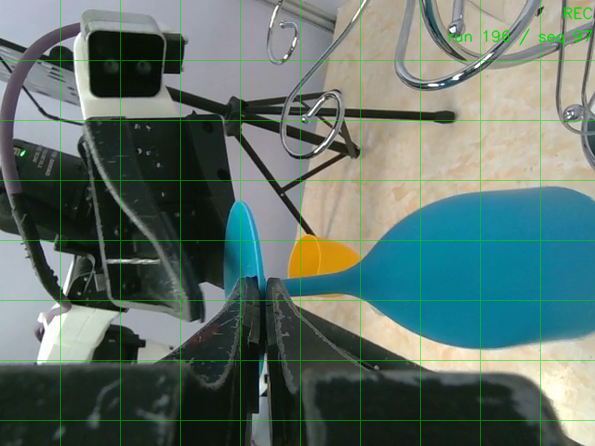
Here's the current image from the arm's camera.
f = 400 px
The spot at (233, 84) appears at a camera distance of 0.912 m.
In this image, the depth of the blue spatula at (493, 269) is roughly 0.168 m.
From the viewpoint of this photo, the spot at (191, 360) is 0.072 m away.
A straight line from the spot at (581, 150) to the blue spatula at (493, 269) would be 0.348 m long.
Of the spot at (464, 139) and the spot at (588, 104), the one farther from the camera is the spot at (464, 139).
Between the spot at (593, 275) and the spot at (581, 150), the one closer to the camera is the spot at (593, 275).
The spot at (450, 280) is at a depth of 0.169 m.
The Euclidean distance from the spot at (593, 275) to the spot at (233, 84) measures 0.857 m.
